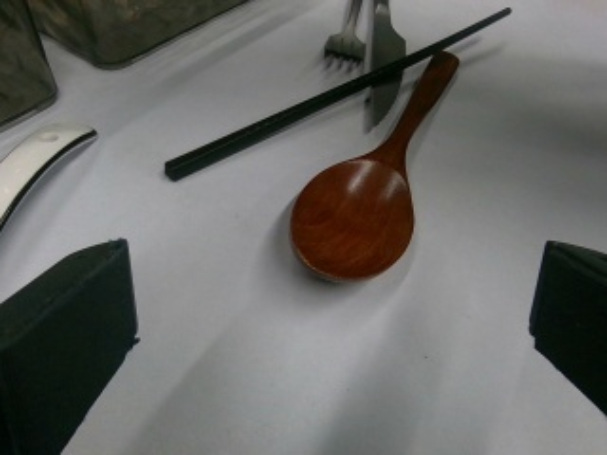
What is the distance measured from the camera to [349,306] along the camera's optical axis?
0.454ft

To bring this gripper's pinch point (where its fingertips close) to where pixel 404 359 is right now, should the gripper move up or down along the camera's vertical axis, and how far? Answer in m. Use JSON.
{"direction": "down", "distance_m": 0.034}

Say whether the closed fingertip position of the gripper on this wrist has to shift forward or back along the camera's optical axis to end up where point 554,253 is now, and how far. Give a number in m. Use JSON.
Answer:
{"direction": "back", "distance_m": 0.037}

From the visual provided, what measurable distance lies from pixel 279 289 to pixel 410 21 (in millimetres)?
226

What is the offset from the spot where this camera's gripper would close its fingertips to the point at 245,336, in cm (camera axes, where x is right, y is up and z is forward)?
(-2.5, -2.6, 1.3)

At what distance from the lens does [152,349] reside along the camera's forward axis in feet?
0.39

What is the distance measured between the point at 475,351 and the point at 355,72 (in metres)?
0.16

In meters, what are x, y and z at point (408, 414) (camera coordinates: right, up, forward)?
(0.031, -0.054, 0.120)

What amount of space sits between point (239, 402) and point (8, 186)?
0.10 m

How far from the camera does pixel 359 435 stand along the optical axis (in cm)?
11.4

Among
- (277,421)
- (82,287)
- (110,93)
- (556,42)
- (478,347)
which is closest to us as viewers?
(82,287)

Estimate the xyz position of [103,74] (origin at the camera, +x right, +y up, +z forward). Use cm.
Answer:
(-9.5, 7.2, 19.2)

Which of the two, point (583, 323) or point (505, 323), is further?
point (505, 323)

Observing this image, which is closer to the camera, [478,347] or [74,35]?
[478,347]

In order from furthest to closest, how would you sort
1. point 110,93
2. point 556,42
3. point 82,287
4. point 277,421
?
point 556,42 > point 110,93 > point 277,421 > point 82,287

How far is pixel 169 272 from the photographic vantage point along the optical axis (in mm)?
136

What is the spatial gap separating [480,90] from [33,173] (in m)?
0.23

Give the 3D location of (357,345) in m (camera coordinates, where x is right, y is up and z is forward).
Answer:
(0.017, -0.037, 0.130)

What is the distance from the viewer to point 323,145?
0.19 metres

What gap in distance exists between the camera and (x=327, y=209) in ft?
0.46

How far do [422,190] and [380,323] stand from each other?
68 millimetres

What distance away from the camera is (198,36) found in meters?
0.22

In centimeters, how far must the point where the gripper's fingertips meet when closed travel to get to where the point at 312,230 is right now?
2.3

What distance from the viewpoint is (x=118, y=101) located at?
182 mm

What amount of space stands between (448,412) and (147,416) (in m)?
0.09

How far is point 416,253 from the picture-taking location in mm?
157

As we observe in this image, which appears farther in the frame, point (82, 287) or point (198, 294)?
point (198, 294)
